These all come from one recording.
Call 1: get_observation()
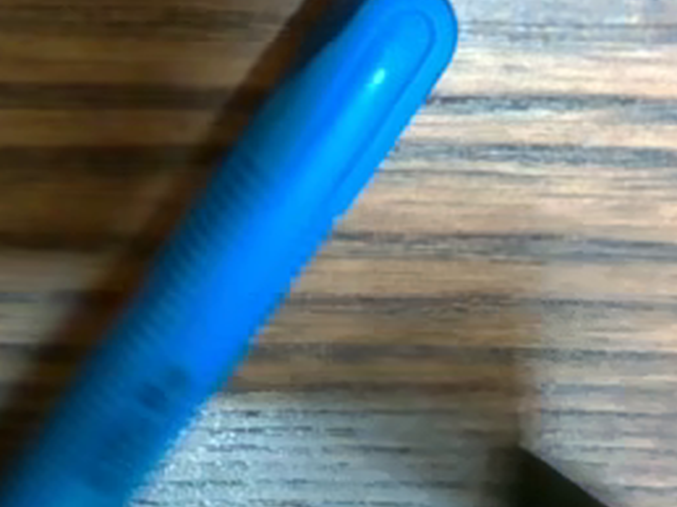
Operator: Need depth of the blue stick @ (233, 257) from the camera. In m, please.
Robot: 0.070
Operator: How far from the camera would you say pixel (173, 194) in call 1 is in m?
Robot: 0.083
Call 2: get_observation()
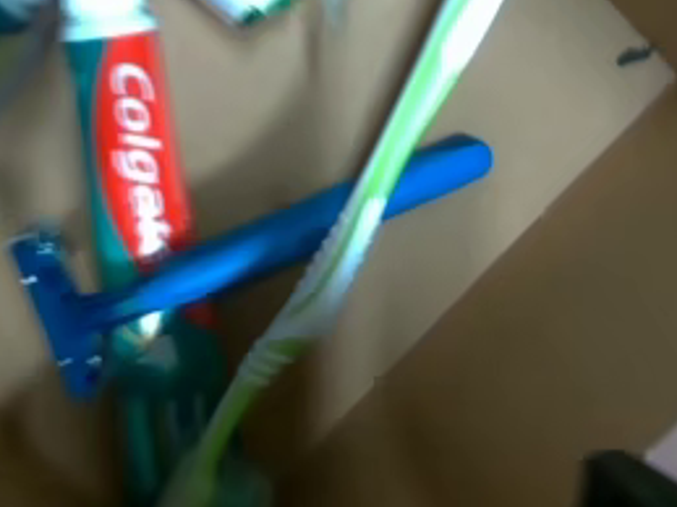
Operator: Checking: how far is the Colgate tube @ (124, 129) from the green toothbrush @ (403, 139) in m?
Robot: 0.061
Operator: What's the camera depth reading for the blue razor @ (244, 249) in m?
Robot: 0.191
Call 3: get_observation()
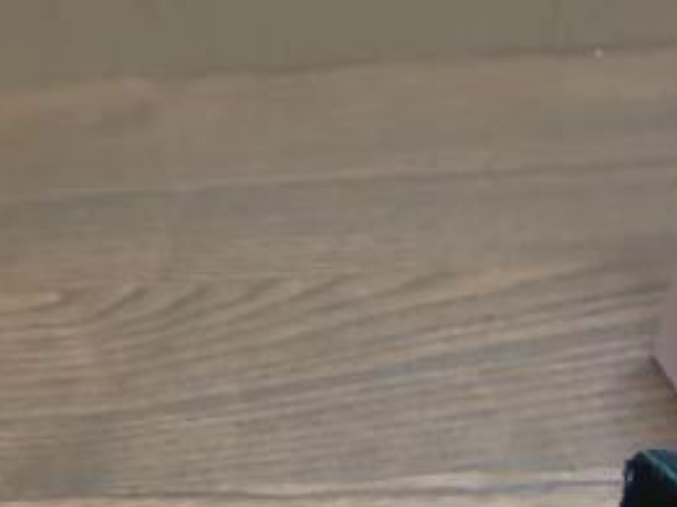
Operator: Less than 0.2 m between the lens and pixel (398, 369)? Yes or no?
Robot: No
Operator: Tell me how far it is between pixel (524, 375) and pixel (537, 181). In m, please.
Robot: 0.155
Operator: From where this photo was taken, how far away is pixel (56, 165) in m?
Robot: 0.491
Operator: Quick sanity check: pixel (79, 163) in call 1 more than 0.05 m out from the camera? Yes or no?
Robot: Yes
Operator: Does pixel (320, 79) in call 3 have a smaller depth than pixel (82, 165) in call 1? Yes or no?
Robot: No
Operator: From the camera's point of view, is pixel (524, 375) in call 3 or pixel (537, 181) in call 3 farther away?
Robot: pixel (537, 181) in call 3
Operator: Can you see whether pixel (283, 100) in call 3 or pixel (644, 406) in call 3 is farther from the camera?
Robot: pixel (283, 100) in call 3
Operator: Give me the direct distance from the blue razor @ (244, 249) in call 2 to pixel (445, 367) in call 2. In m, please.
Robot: 0.057
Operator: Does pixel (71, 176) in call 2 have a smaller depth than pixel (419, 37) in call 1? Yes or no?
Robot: No
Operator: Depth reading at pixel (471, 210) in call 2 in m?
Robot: 0.222
